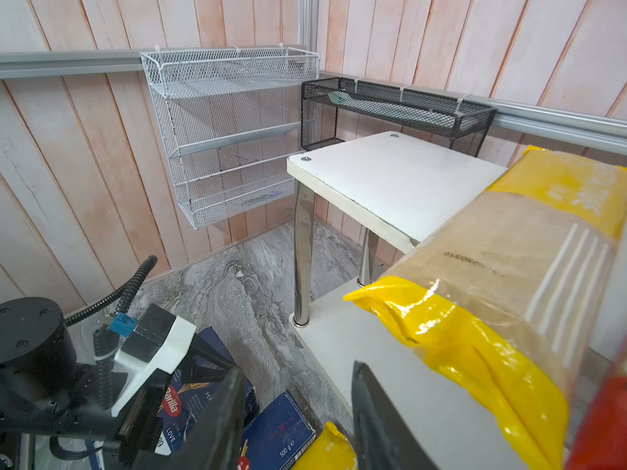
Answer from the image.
1. The spot at [348, 154]: more than 20 cm from the lens or not?
(A) Yes (B) No
(A)
2. In this picture, how far from the camera is the spot at [119, 212]?
(A) 26 cm (B) 56 cm (C) 12 cm
(B)
3. I need the depth offset of the spot at [108, 174] relative to the spot at [488, 232], please.
(A) 35 cm (B) 5 cm (C) 10 cm (D) 19 cm
(A)
4. Tell which is farther away: the spot at [376, 181] or the spot at [486, 297].
(A) the spot at [486, 297] (B) the spot at [376, 181]
(B)
5. what's the real distance the spot at [504, 31] to the spot at [486, 297]
(A) 15 cm (B) 27 cm (C) 48 cm
(C)
6. Find the depth of the spot at [504, 31].
(A) 85 cm (B) 41 cm
(B)
